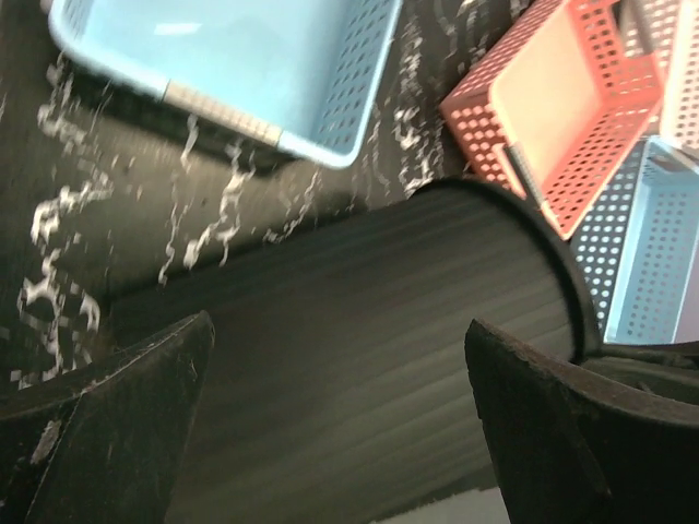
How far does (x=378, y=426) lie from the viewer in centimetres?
24.5

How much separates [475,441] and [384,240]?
0.137 meters

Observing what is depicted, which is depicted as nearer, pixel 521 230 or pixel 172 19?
pixel 521 230

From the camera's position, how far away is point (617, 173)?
1.920 feet

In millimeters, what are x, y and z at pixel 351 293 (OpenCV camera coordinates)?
(6, 17, 264)

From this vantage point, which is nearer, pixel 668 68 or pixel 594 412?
pixel 594 412

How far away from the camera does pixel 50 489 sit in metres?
0.068

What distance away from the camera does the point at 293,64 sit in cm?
38.5

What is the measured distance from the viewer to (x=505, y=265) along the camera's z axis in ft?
0.896

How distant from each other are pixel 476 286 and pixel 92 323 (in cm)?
28.7

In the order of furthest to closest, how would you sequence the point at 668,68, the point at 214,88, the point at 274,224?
the point at 668,68 > the point at 274,224 > the point at 214,88

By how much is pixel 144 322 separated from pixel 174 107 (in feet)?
0.590

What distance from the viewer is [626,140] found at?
0.544m

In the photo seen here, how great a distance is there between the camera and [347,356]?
0.249 m

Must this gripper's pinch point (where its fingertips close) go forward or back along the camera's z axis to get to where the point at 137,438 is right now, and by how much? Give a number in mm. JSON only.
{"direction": "back", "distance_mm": 54}

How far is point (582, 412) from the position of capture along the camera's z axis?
0.077 meters

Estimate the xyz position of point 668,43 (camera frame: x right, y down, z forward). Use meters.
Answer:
(0.436, -0.296, 0.563)

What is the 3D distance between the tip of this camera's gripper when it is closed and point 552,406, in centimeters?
7.7

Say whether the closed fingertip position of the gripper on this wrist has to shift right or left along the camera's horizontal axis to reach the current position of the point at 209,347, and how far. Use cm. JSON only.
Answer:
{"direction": "left", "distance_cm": 4.4}

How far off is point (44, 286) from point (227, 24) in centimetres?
25.2

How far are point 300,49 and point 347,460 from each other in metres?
0.342

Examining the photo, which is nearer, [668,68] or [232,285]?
[232,285]

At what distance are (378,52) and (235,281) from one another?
0.213 m

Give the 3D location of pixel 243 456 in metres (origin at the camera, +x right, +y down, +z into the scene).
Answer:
(-0.054, 0.105, 0.233)

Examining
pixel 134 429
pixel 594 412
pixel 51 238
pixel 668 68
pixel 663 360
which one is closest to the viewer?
pixel 594 412

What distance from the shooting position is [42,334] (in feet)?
1.030

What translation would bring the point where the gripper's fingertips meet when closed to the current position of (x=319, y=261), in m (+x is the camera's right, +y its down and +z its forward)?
(-0.013, -0.021, 0.133)
